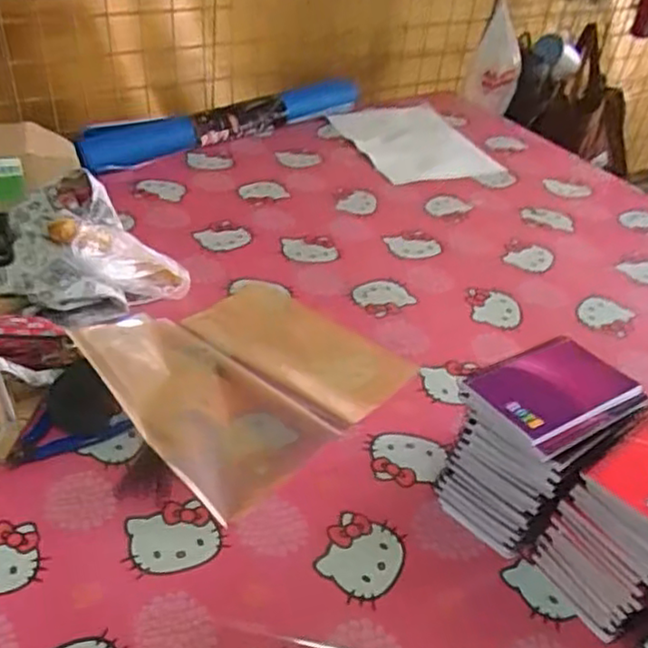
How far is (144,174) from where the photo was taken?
44.16 inches

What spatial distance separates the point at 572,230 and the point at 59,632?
3.054 ft

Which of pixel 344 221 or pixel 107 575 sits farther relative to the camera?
pixel 344 221

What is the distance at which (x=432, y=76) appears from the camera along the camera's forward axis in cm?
163.7

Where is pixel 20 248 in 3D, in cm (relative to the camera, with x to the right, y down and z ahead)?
(-35.6, -8.2, 78.5)

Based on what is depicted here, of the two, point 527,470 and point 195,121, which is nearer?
point 527,470

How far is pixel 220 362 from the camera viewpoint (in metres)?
0.75

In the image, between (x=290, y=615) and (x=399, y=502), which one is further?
(x=399, y=502)

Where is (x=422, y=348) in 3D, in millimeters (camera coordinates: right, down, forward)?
(115, 36, 818)

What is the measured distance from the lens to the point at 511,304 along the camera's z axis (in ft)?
3.00

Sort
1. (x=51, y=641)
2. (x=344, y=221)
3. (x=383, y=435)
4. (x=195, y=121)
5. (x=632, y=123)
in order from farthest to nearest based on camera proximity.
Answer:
(x=632, y=123) → (x=195, y=121) → (x=344, y=221) → (x=383, y=435) → (x=51, y=641)

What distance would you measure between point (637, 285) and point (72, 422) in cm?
79.1

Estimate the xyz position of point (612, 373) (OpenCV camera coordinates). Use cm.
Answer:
(24.3, 4.8, 59.0)

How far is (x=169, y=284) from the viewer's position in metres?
0.85

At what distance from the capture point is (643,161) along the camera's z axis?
221.3 cm

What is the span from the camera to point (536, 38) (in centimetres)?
168.0

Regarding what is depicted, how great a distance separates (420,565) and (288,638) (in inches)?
5.53

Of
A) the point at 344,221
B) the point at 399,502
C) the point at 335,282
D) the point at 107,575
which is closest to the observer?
the point at 107,575

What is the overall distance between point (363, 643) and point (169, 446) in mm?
259

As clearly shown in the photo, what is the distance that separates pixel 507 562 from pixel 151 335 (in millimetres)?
432

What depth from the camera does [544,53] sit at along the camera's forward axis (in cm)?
159.7

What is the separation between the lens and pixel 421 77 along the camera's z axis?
160.9 cm

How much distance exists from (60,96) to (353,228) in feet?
2.00
